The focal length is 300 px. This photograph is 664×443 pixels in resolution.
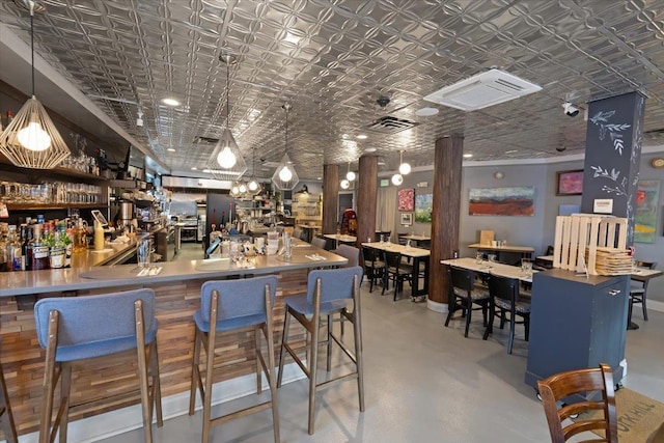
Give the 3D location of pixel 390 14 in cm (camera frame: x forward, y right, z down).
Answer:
(179, 35, -124)

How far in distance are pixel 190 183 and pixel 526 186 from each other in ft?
35.2

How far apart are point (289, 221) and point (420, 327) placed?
679cm

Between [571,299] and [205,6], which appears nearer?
[205,6]

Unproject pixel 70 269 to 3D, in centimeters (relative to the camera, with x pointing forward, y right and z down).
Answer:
(217, -189, 35)

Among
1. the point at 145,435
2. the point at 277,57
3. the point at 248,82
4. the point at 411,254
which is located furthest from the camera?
the point at 411,254

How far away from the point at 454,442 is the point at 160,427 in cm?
205

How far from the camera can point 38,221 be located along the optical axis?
2.54 m

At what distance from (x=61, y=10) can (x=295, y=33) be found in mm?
1388

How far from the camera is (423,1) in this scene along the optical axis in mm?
1666

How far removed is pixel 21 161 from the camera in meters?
2.18

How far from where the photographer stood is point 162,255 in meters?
6.86

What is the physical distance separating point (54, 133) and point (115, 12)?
2.87 feet

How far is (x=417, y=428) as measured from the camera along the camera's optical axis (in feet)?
7.14

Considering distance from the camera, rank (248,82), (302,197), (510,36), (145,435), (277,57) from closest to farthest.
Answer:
(145,435), (510,36), (277,57), (248,82), (302,197)

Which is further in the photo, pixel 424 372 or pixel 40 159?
pixel 424 372

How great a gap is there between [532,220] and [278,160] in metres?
6.01

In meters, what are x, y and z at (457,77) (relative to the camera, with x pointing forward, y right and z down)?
(2.60, 1.08, -1.25)

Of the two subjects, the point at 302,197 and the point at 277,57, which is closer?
the point at 277,57

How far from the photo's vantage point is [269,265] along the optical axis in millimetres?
2494

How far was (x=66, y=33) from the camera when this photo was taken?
205 centimetres

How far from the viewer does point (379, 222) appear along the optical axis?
9922mm

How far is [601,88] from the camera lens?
8.77 feet
